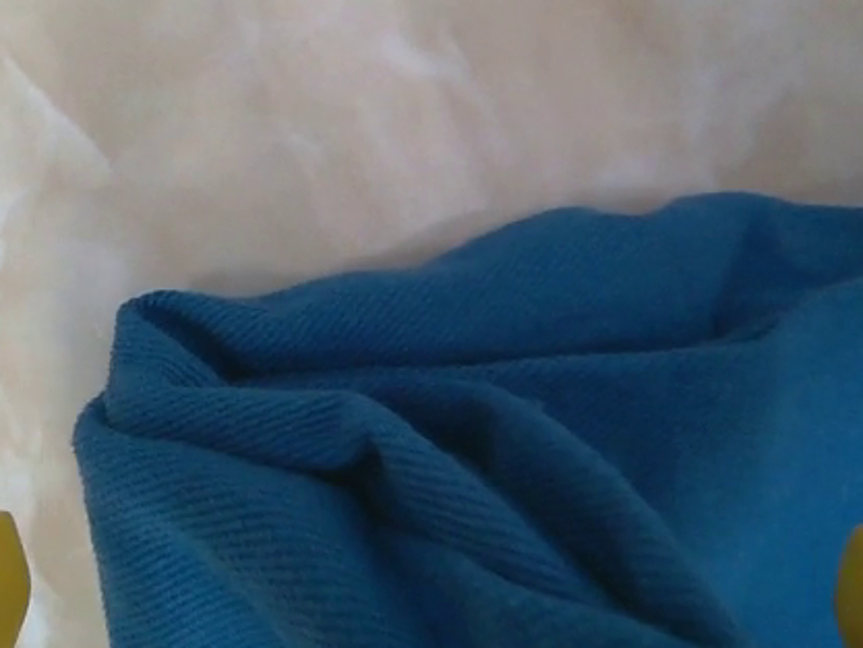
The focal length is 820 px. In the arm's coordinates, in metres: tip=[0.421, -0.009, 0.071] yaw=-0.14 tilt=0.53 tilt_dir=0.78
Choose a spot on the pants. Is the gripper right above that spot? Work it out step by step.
Pants: at (568, 483)
Where the gripper would land: (392, 510)
Error right in the picture ≈ 0.026 m
Error up in the picture ≈ 0.002 m
Picture right, in the arm's axes = (cos(yaw), sin(yaw)) = (cos(-0.14), sin(-0.14)) = (0.990, -0.140)
Picture up, in the arm's axes = (-sin(yaw), cos(yaw)) = (0.140, 0.990)
Move = error right × picture right + error up × picture up = 0.026 × (0.990, -0.140) + 0.002 × (0.140, 0.990) = (0.026, -0.002) m
Goal = tip + move = (0.421, -0.009) + (0.026, -0.002) = (0.447, -0.011) m
Length of the move = √(0.026² + (-0.002)²) = 0.026 m
Lined up (within 0.02 m)? 0.026 ≥ 0.02, so no
